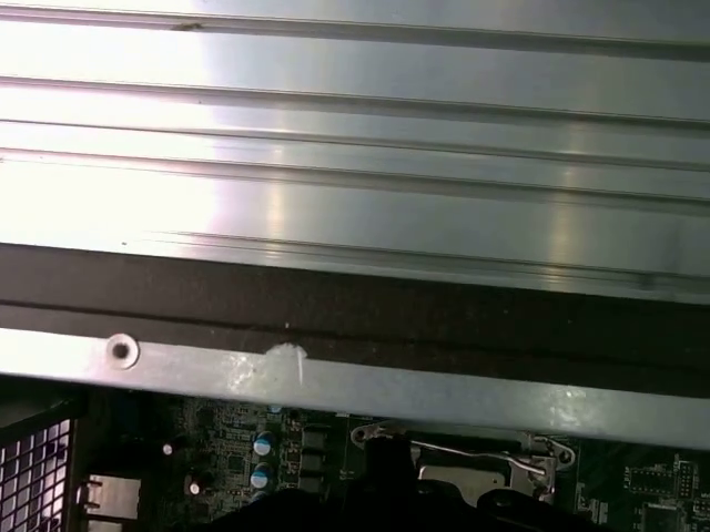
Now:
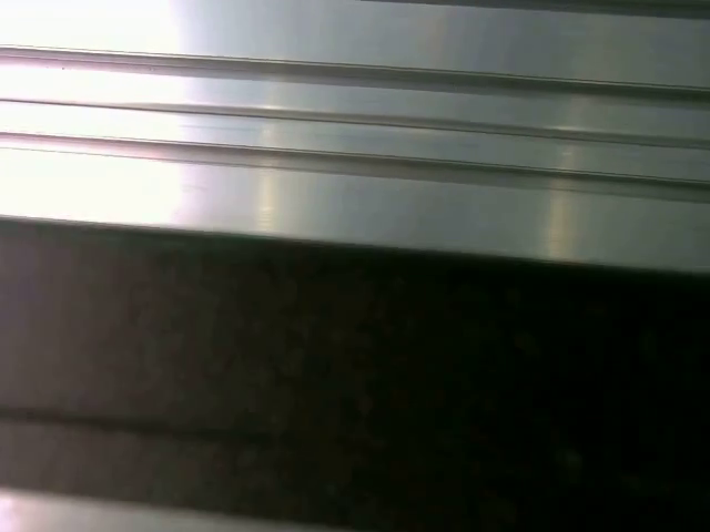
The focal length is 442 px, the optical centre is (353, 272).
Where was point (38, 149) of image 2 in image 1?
[181, 173]
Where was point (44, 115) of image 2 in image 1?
[188, 144]
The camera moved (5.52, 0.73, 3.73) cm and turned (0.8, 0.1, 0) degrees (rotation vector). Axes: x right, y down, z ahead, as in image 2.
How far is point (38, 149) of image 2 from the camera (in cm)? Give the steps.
Same point in image 1: (181, 173)
Lens distortion: small
Corrected for the turn = (181, 173) rotated by (-0.8, -0.1, 0) degrees = (181, 179)
Disparity in x = 181 - 38 = 143 px
Pixels from centre = 181 - 353 = -172 px
Depth = (focal length * move right - pixels from centre * move ahead) / disparity = (442 * 5.52 - (-172) * 3.73) / 143 = (2439.84 - (-641.56)) / 143 = 3081.4 / 143 = 21.5 cm
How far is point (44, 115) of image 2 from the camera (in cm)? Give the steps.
Same point in image 1: (188, 144)
Lens distortion: small
Corrected for the turn = (188, 144) rotated by (-0.8, -0.1, 0) degrees = (188, 151)
Disparity in x = 188 - 44 = 144 px
Pixels from centre = 188 - 353 = -165 px
Depth = (focal length * move right - pixels from centre * move ahead) / disparity = (442 * 5.52 - (-165) * 3.73) / 144 = (2439.84 - (-615.45)) / 144 = 3055.29 / 144 = 21.2 cm
